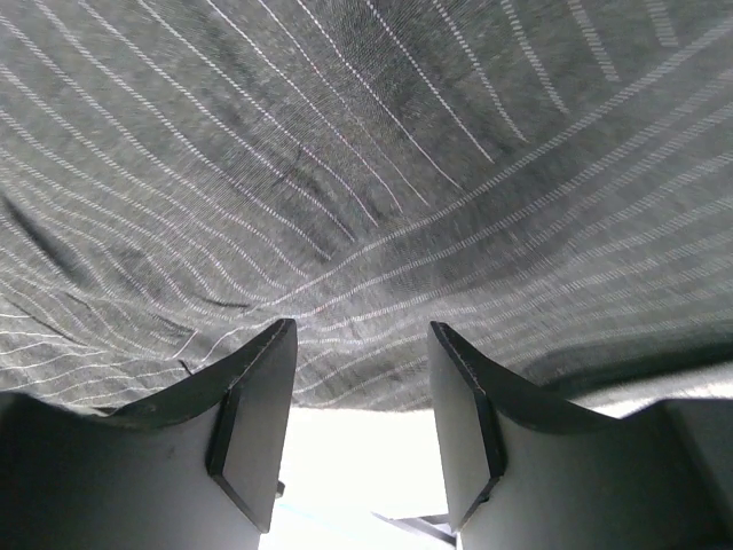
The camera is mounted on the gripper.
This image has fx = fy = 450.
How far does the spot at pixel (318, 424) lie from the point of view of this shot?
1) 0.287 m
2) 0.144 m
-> 1)
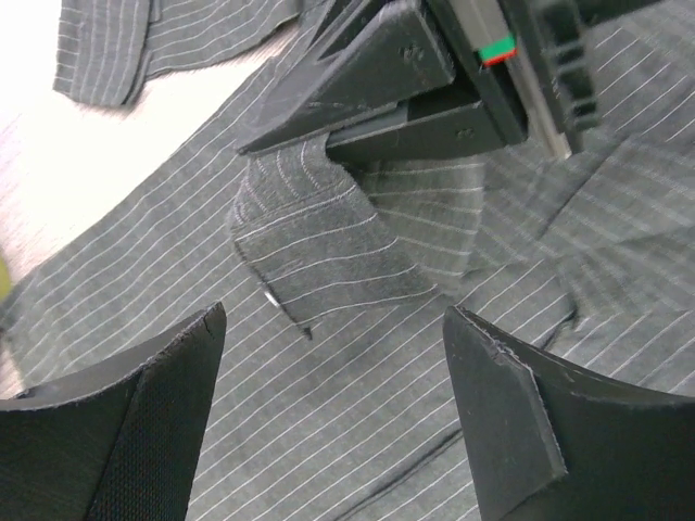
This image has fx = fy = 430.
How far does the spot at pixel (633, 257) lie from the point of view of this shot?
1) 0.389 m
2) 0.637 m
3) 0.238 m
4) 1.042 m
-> 3)
